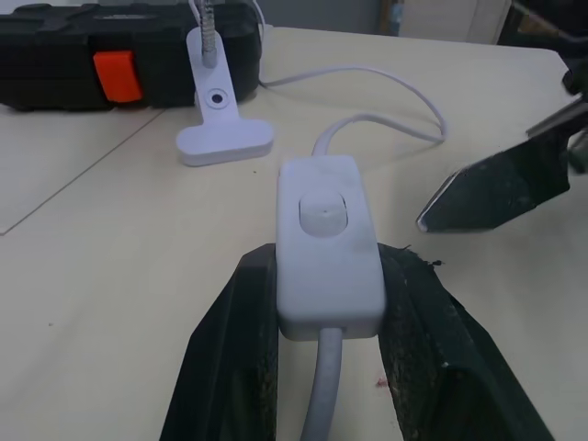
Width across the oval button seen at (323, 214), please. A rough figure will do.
1 cm
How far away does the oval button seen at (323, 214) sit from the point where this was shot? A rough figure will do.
9 cm
